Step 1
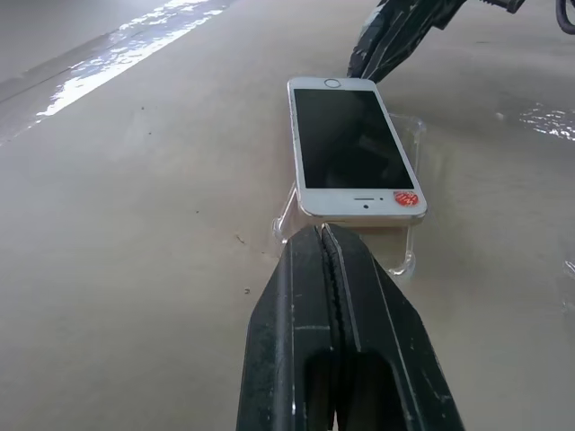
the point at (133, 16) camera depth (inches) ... 12.2
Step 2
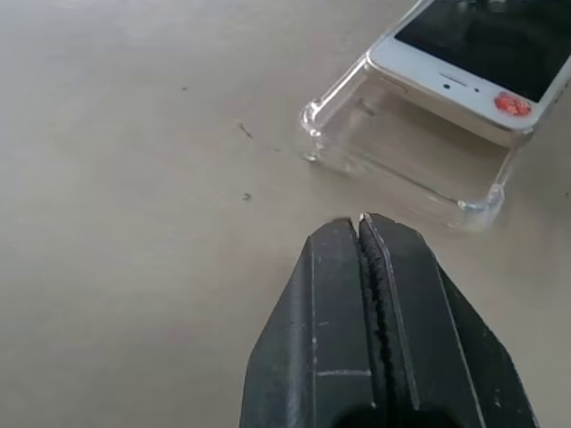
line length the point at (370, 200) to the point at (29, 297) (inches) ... 3.5
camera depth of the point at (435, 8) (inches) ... 7.3
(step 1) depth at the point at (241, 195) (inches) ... 6.7
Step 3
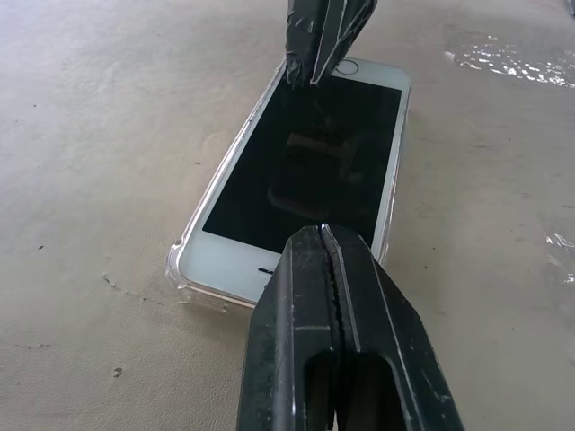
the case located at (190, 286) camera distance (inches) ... 4.0
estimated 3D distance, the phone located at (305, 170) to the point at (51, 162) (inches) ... 3.7
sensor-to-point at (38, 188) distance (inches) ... 4.8
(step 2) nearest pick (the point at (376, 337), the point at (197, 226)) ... point at (376, 337)
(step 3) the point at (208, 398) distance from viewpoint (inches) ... 3.5
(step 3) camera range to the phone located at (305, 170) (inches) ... 5.0
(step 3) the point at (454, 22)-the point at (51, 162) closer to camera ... point at (51, 162)
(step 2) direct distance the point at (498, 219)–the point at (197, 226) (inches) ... 3.2
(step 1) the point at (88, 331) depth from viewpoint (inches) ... 4.8
